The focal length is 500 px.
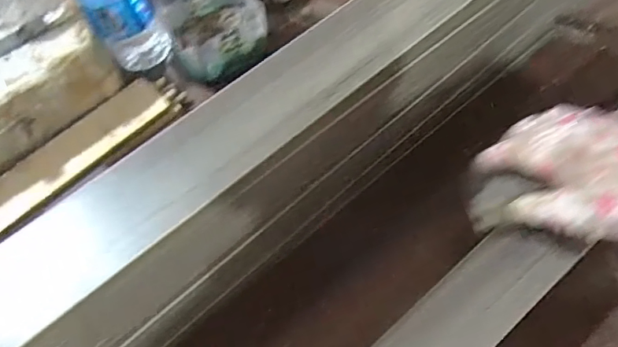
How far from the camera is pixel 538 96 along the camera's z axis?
55.4cm

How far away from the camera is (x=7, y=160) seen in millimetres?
514

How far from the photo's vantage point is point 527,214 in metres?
0.353

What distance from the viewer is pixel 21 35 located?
1.622 ft

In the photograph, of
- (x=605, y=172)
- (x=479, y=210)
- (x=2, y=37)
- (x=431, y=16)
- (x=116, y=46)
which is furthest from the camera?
(x=116, y=46)

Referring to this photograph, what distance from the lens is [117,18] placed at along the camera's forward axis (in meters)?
0.530

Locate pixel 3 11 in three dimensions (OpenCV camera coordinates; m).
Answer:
(-0.302, -0.161, 0.510)

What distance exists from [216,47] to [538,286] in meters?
0.380

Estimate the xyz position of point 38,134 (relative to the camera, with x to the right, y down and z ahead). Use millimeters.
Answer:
(-265, -39, 505)

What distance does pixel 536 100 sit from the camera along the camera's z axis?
1.826 feet

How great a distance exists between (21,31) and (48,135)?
4.02 inches

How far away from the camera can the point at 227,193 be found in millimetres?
312

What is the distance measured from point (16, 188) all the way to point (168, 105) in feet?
0.547

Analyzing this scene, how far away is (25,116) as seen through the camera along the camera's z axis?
1.596 feet

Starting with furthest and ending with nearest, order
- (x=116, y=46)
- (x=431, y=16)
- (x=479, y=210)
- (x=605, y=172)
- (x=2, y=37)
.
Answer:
(x=116, y=46) > (x=2, y=37) > (x=479, y=210) > (x=431, y=16) > (x=605, y=172)

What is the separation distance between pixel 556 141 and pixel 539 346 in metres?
0.193

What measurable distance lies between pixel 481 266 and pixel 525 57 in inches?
11.33

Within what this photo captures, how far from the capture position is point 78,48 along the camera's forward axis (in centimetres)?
49.3

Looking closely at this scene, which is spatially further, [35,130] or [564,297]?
[35,130]

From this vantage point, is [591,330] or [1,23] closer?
[591,330]

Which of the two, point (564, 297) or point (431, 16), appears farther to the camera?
point (564, 297)

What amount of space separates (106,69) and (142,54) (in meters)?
0.081

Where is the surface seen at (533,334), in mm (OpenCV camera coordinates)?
(193, 138, 420)
